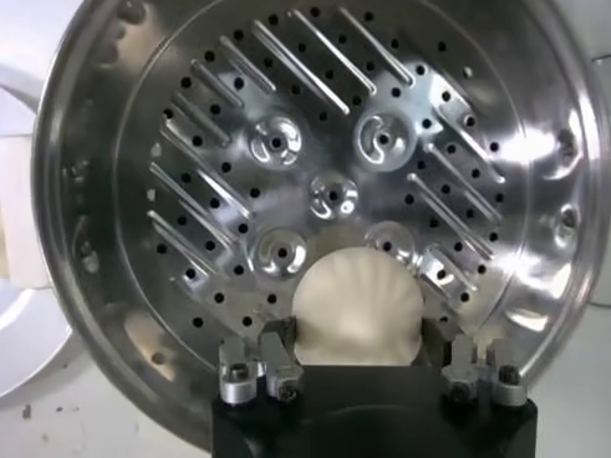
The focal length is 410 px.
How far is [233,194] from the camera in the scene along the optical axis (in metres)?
0.28

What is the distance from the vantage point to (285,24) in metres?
0.27

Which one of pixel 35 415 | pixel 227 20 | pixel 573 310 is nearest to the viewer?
pixel 573 310

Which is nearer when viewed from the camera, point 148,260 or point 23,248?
point 23,248

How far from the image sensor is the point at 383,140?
0.28m

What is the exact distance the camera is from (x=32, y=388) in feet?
1.39

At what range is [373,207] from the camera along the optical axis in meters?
0.28

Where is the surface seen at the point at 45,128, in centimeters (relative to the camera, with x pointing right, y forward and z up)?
(-12.0, 19.9, 4.6)

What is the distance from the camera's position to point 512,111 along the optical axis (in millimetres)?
272

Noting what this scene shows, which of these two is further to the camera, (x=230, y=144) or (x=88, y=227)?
(x=230, y=144)

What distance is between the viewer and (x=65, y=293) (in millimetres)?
206

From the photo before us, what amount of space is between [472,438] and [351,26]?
0.25 metres

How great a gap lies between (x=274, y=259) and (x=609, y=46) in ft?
1.51

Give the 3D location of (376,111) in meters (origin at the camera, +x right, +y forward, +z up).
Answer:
(0.048, 0.273, 0.080)

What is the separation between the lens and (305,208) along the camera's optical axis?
27.7 cm

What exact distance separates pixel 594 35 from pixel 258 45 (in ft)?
1.33

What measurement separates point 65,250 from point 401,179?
0.20 m

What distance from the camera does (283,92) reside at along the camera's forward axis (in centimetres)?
26.9

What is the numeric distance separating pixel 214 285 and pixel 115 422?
256 millimetres

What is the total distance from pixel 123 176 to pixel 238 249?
8.4 cm

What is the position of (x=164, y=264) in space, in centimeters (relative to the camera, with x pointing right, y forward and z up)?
(-9.2, 27.8, -2.4)

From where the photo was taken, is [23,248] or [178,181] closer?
[23,248]

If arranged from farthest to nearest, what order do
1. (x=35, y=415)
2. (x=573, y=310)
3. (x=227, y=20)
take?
(x=35, y=415) > (x=227, y=20) > (x=573, y=310)
